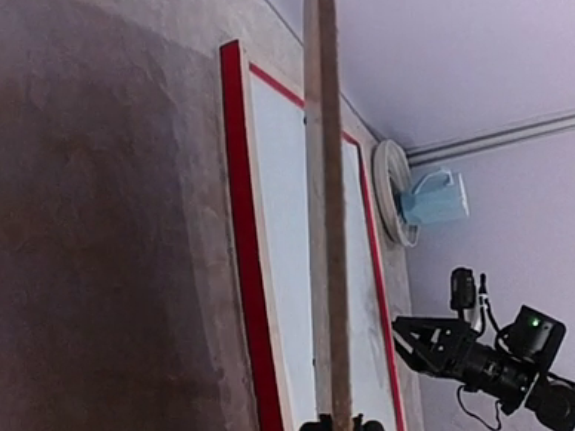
Question: What is the distance between the camera and the point at 452,82 in meters? Round it.
Answer: 0.79

Question: Work out how far the point at 27,194 is from the camera's viewpoint. Use meters. Round it.
Answer: 0.24

Question: Distance of the point at 400,59 from the lens in meters? Round it.
Answer: 0.73

Question: The point at 371,168 closer than the point at 108,393?
Answer: No

